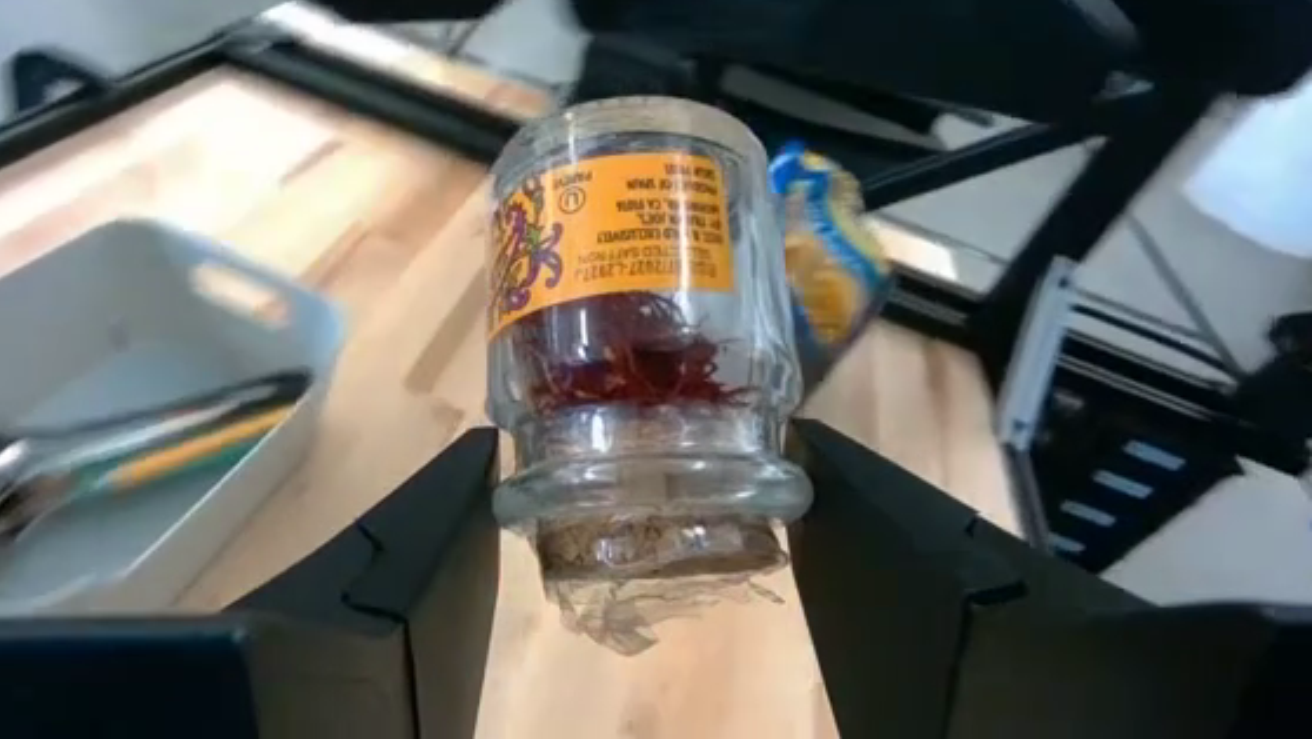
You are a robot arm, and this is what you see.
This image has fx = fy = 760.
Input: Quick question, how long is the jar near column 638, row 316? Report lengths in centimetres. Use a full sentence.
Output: The longest measurement of the jar near column 638, row 316 is around 6.6 cm.
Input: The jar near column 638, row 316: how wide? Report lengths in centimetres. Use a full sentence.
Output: The estimated width of the jar near column 638, row 316 is 3.9 cm.
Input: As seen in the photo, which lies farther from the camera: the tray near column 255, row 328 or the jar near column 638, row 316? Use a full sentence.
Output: Given the tray near column 255, row 328 and the jar near column 638, row 316, the farther one from the lens is the tray.
